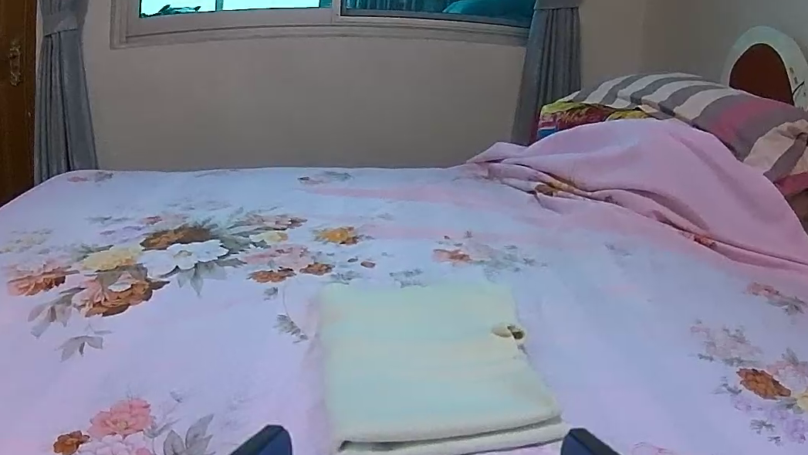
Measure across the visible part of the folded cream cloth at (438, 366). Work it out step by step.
Real size: about 17.9 cm
Edge pixels: (319, 379), (527, 357)
Size in pixels = sqrt((527 - 319)^2 + (379 - 357)^2) = 209 px
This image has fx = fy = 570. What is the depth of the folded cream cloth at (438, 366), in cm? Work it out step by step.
Distance from the camera = focal length * real size / size in pixels = 570 * 17.9 / 209 = 48.8 cm
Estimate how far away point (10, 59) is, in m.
1.648
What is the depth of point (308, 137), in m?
2.014
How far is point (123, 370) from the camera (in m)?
0.478
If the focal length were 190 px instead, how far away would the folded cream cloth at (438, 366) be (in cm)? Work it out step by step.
Distance from the camera = focal length * real size / size in pixels = 190 * 17.9 / 209 = 16.3 cm
